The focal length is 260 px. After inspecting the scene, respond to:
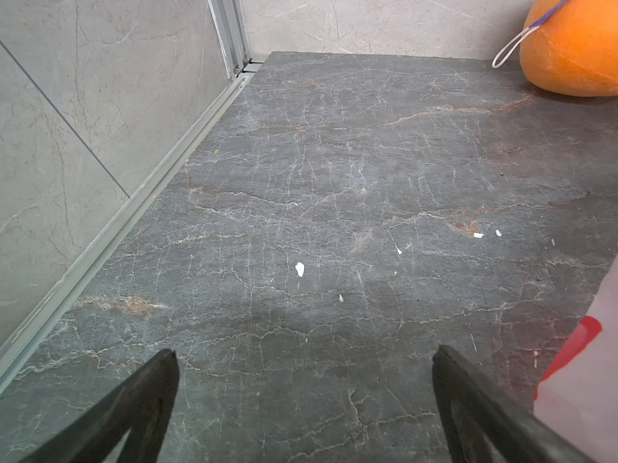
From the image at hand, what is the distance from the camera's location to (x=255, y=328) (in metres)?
0.16

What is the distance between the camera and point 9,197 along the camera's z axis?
0.20 metres

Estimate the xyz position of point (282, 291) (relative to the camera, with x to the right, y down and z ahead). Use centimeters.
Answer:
(-1.8, 3.8, 17.5)

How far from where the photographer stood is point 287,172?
24.1 centimetres

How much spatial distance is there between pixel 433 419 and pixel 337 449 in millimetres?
49

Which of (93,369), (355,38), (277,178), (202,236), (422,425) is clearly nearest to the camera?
(422,425)

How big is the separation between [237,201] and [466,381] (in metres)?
0.19

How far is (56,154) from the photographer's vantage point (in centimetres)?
22.8

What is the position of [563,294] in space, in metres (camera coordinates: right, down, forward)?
(0.153, 0.035, 0.160)

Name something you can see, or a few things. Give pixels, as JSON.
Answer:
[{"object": "bag", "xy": [617, 341]}]

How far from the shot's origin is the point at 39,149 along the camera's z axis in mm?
216

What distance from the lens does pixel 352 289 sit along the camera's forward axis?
172mm

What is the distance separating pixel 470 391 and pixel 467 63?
0.39 m

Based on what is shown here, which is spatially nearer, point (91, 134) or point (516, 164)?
point (516, 164)

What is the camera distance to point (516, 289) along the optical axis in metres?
0.16

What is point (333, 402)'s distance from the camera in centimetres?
13.8

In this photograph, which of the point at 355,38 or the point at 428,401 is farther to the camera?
the point at 355,38

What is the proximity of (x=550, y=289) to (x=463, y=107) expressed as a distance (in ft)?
0.65
